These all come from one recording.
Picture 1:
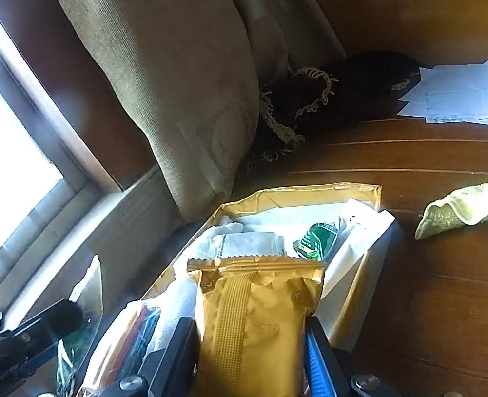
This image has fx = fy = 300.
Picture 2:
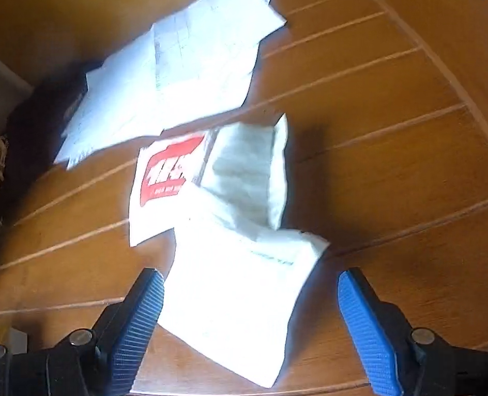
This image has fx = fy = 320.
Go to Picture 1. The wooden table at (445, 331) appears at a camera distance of 141 mm.
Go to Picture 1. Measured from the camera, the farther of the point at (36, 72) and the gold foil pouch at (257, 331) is the point at (36, 72).
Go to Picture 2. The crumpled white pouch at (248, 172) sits 160 mm from the camera.
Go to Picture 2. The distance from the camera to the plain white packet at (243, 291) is 135 mm.
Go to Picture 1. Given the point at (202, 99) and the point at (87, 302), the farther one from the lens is the point at (202, 99).
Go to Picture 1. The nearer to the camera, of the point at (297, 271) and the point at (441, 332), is the point at (297, 271).
